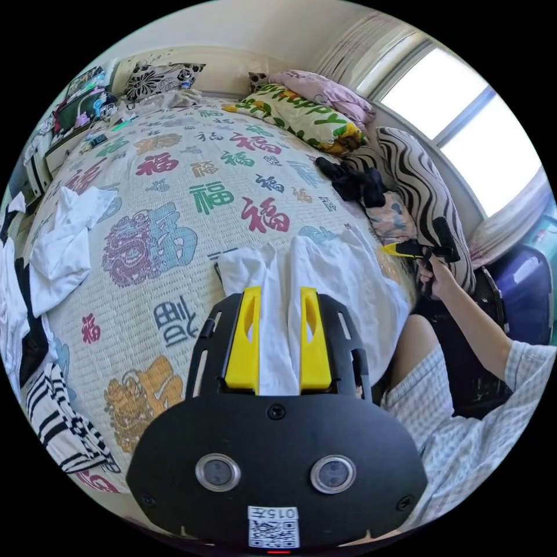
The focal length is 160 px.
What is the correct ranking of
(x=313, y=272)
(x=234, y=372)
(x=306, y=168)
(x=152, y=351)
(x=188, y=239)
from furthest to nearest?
1. (x=306, y=168)
2. (x=313, y=272)
3. (x=188, y=239)
4. (x=152, y=351)
5. (x=234, y=372)

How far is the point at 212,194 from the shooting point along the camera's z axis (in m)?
0.318

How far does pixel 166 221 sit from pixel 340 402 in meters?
0.360

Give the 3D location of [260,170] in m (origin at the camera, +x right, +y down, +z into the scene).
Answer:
(-0.063, -0.345, 0.420)

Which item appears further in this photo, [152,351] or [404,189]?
[404,189]

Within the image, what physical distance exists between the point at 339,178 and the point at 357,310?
0.554m

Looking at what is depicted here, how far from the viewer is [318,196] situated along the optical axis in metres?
0.479

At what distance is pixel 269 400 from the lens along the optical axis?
5.0 centimetres

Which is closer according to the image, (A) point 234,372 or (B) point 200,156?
(A) point 234,372

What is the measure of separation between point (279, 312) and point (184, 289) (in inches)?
6.28

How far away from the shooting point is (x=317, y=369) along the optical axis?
65 millimetres

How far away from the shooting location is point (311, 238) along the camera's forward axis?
379mm

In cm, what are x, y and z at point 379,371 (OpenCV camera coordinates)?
(22.6, 19.7, 30.5)

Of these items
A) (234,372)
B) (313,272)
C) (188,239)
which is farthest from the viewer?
(313,272)

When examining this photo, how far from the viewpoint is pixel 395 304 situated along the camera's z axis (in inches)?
15.32

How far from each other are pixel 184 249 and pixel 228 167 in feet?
0.984

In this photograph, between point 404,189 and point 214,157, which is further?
point 404,189

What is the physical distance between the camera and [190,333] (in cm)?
21.0

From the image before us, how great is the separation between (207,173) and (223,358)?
0.453 m

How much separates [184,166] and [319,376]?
525 mm

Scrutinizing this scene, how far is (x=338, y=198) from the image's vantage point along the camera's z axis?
0.542 metres

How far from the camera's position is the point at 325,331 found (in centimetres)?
8.3

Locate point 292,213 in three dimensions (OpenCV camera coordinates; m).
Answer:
(0.027, -0.182, 0.389)
